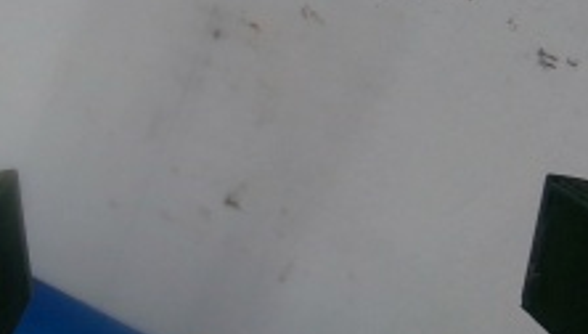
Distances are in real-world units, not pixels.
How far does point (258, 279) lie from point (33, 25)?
0.526 feet

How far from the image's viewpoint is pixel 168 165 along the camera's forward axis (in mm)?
264

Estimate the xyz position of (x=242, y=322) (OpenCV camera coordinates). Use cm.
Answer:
(-2.5, 7.4, 27.1)

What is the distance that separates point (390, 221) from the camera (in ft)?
0.851

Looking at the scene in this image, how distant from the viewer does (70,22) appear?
259 mm

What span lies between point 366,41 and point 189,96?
0.081 meters

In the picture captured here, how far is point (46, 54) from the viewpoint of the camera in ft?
0.858

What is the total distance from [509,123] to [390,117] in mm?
48

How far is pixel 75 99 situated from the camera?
263 millimetres

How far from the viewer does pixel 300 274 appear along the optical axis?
0.266 metres

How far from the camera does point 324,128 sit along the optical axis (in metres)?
0.256

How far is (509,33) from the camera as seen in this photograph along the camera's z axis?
0.246 meters

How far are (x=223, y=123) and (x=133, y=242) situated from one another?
7.3 cm

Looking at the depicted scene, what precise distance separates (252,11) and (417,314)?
0.152 meters

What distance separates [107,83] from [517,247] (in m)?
0.196

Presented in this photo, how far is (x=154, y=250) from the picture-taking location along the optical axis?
10.63 inches

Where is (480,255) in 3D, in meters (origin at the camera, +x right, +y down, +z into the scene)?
(0.079, 0.038, 0.259)

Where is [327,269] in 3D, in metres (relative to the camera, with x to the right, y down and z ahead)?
(0.014, 0.046, 0.265)
